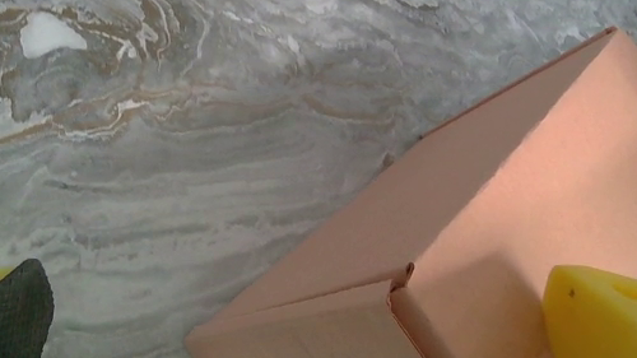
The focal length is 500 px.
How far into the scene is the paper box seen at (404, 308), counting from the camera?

Approx. 81 millimetres.

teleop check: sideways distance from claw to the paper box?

Right by 19 millimetres.

